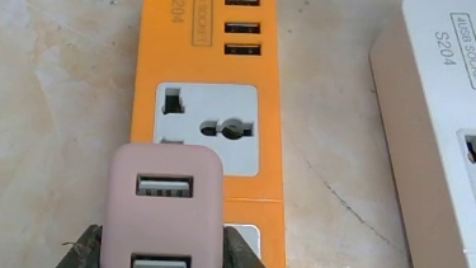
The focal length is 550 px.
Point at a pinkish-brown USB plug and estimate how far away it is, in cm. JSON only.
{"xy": [163, 234], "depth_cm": 11.5}
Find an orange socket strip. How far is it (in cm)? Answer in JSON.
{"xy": [207, 37], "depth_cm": 19.4}
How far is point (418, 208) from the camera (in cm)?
18.7
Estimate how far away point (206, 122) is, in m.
0.179
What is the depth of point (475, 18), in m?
0.200
